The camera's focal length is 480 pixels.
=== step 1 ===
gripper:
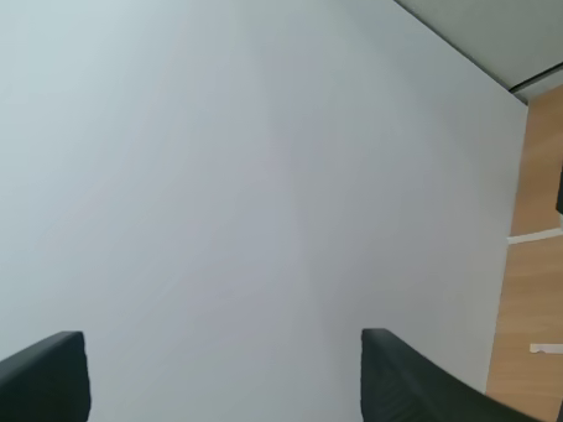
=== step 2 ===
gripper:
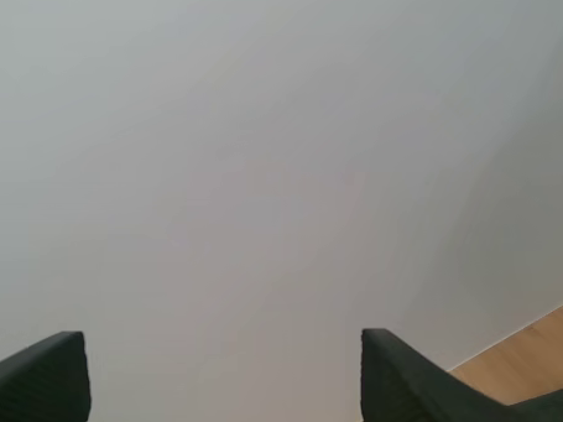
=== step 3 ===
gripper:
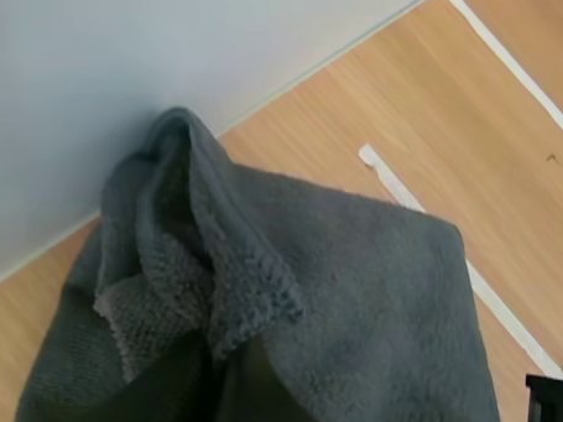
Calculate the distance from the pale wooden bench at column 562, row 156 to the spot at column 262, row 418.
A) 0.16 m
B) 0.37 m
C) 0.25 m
B)
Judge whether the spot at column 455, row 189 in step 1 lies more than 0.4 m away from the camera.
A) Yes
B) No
A)
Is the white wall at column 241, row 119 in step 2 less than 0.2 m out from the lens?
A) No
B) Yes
A)
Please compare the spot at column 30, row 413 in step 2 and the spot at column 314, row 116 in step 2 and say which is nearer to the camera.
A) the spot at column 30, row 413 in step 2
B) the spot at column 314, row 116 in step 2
A)
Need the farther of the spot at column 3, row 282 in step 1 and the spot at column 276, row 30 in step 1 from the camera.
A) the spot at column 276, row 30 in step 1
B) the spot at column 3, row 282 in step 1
A)
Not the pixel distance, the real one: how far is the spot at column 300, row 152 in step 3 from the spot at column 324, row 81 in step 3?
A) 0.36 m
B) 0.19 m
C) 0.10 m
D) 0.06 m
D)
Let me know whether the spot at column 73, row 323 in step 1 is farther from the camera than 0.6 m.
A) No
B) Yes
A)
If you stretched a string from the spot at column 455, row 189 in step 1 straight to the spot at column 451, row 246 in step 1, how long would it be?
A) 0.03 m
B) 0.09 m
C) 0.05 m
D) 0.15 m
B)
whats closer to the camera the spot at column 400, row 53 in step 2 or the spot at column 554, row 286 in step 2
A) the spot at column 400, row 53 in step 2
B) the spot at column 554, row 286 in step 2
A)
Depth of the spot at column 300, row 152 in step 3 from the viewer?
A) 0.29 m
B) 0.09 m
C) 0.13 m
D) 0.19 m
A)
